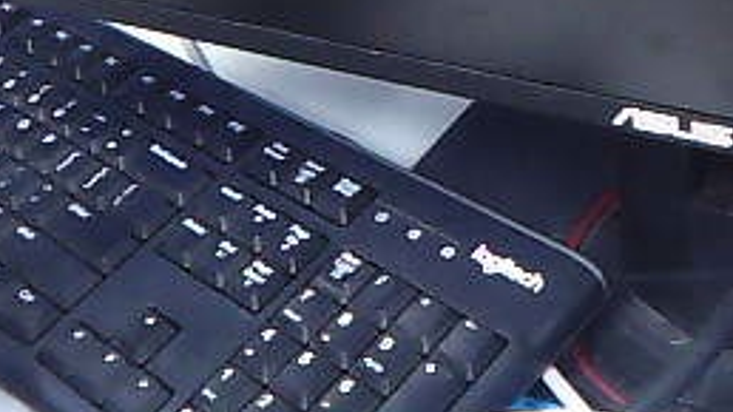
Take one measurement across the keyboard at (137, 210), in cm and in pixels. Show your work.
Actual size ~ 15.2 cm
Edge pixels: (3, 384), (235, 86)
Size in the image = sqrt((235 - 3)**2 + (384 - 86)**2) = 378 px
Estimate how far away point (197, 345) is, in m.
0.437
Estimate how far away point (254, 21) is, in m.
0.355
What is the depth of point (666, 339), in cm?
42.2
